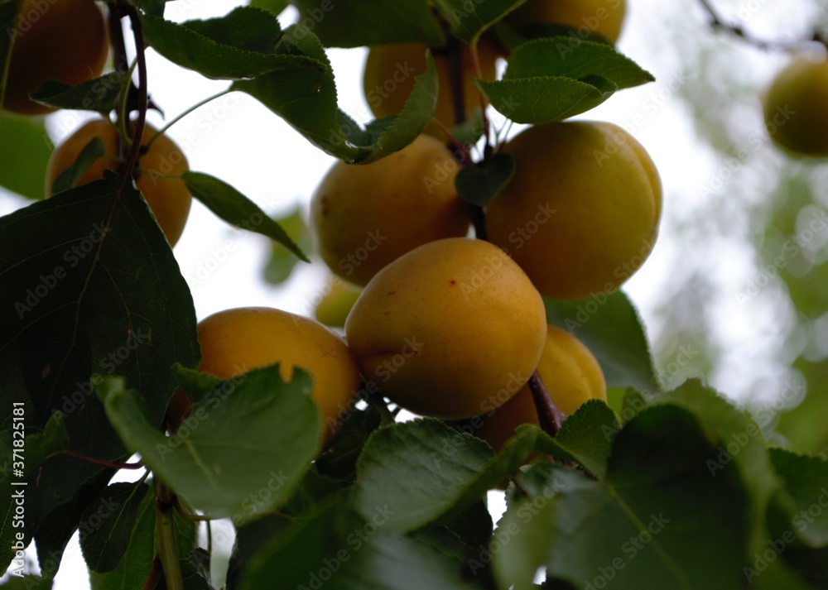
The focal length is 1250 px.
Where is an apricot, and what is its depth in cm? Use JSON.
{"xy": [448, 328], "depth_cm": 30.6}
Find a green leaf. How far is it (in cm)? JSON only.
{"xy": [227, 441], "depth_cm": 24.6}
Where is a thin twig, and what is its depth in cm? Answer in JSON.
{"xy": [546, 406], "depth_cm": 32.9}
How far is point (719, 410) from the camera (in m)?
0.250
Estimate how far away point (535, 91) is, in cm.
30.8
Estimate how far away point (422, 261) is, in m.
0.316
